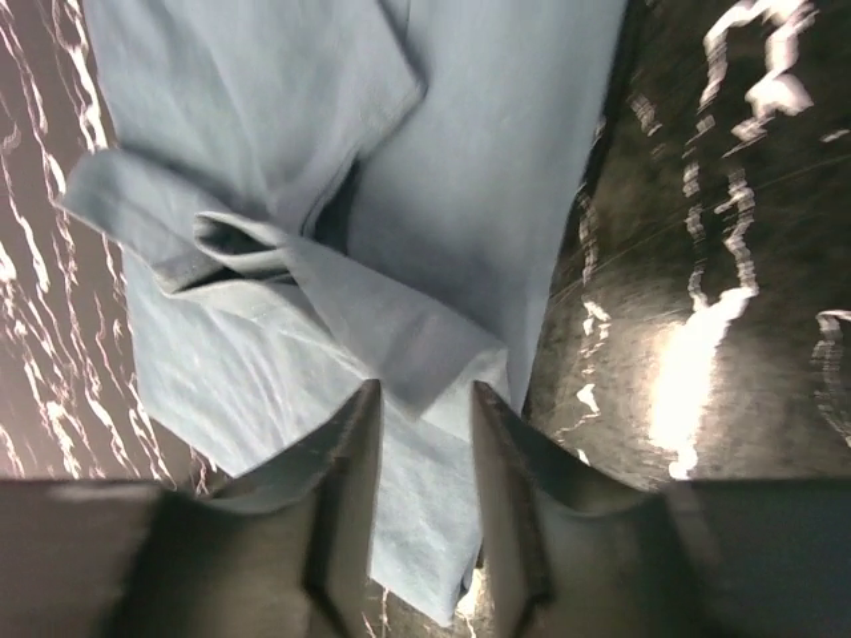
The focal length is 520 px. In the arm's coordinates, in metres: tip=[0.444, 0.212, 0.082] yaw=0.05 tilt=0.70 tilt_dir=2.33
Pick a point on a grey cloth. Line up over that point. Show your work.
Grey cloth: at (246, 105)
Spot straight below the gripper: (426, 390)
Gap right in the image ≈ -0.107 m
Gap up in the image ≈ 0.080 m
Image right, in the arm's axes = (cos(yaw), sin(yaw)) = (cos(0.05), sin(0.05)) = (0.999, 0.050)
Image up, in the arm's axes = (-sin(yaw), cos(yaw)) = (-0.050, 0.999)
Move = gap right × image right + gap up × image up = -0.107 × (0.999, 0.050) + 0.080 × (-0.050, 0.999) = (-0.111, 0.075) m
Goal = tip + move = (0.444, 0.212) + (-0.111, 0.075) = (0.333, 0.287) m
Length of the move = √((-0.111)² + 0.075²) = 0.134 m
Already lined up (within 0.02 m)? 0.134 ≥ 0.02, so no
